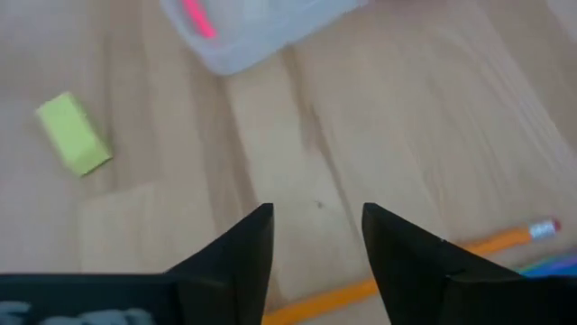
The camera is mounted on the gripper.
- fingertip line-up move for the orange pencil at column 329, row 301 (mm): right 8; down 56
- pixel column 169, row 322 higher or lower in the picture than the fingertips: lower
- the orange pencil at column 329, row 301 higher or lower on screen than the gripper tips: lower
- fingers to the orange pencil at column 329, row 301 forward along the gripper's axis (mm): 12
